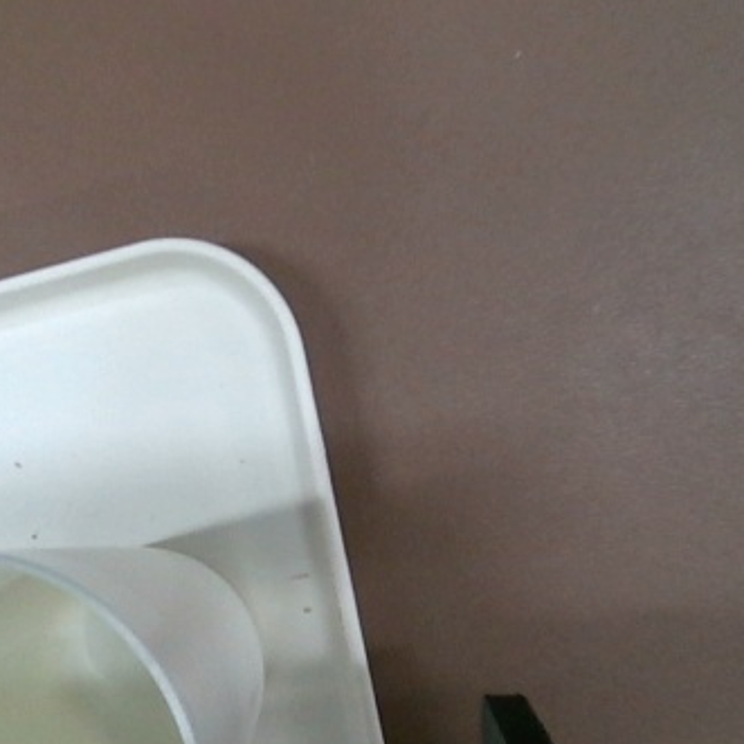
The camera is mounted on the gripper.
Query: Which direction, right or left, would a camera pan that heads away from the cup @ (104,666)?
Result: right
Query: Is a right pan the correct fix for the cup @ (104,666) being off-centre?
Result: no
